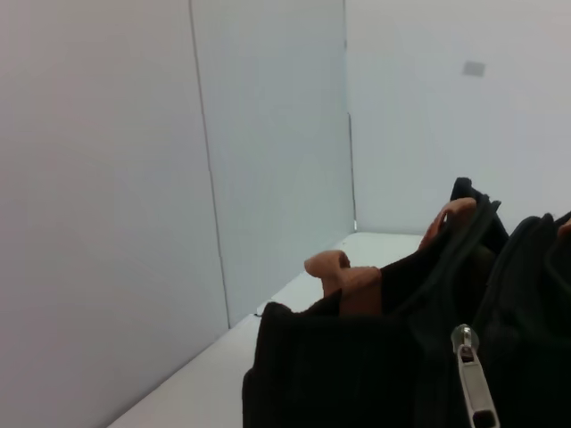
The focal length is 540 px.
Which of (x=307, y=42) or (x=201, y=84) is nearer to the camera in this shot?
(x=201, y=84)

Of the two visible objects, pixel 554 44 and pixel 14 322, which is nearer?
pixel 14 322

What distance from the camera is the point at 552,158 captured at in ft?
2.643

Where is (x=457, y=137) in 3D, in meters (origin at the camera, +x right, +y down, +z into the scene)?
(0.277, -0.123, 0.853)

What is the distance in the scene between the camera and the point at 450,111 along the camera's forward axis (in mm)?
848

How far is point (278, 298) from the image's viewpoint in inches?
28.00

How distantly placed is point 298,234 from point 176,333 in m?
0.278

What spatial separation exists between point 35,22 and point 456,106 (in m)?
0.633

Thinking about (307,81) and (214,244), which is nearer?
(214,244)

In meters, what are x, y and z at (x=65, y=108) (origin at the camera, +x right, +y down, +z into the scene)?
(-0.164, -0.083, 0.421)

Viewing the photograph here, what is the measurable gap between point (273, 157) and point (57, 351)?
37.1 centimetres

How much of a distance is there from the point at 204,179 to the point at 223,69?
12.4 centimetres

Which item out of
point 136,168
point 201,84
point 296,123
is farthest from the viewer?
point 296,123

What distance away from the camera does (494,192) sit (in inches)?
33.48

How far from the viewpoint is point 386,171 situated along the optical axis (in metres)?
0.917

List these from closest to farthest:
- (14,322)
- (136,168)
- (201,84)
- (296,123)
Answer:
1. (14,322)
2. (136,168)
3. (201,84)
4. (296,123)

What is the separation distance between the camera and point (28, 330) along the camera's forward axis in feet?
1.312

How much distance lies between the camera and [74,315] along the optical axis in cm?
43.6

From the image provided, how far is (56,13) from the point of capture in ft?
1.347

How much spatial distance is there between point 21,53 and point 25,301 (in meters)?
0.178

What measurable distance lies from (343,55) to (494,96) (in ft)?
0.794

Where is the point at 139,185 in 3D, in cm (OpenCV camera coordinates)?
(-12.6, -2.8, 49.3)

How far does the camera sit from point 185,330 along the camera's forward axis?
55.9cm
